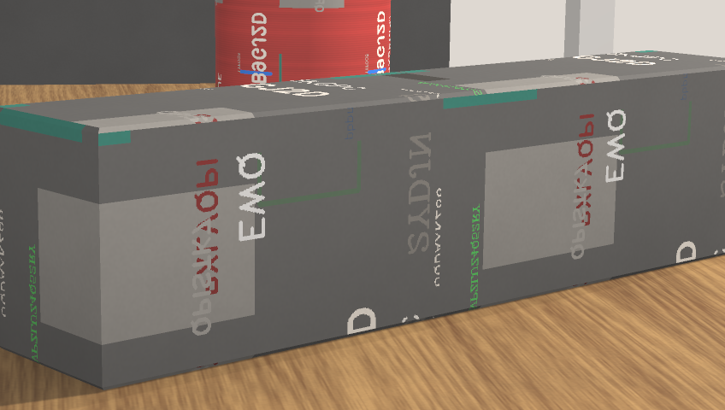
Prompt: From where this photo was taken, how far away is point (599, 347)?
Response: The depth is 31.4 cm.

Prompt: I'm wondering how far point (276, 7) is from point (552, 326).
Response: Around 16.1 cm, point to point.

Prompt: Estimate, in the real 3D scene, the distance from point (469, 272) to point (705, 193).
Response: My estimate is 7.6 cm.

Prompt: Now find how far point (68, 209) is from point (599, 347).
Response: They're about 10.1 cm apart.

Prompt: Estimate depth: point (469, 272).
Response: Roughly 33.7 cm.

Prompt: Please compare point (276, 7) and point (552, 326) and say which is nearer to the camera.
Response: Point (552, 326) is the nearer one.

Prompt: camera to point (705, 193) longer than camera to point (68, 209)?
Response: yes

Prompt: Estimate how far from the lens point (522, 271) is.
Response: Maybe 34.7 cm.

